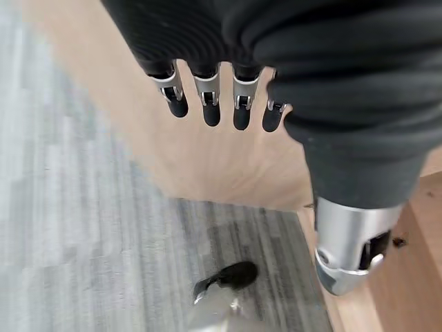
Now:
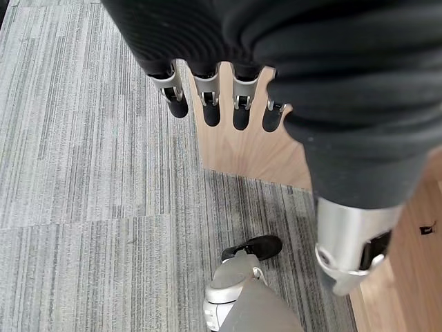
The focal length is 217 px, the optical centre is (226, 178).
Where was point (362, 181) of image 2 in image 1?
on the gripper
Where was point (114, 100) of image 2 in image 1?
[57, 123]
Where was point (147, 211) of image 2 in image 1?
[105, 250]
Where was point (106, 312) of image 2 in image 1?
out of view
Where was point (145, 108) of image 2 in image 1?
[95, 131]
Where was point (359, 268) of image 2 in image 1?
on the gripper
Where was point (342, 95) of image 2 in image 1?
on the gripper
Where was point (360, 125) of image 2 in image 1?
on the gripper
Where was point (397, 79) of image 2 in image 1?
on the gripper
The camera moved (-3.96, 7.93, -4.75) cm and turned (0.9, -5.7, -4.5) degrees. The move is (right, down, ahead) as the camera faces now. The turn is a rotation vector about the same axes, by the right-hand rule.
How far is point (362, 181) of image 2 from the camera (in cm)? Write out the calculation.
In image 1: it moves with the camera, so can't triangulate
Estimated depth ≈ 5.7 cm
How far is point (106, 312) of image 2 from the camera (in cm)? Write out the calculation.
In image 1: out of view, so can't triangulate
Estimated depth ≈ 57.7 cm
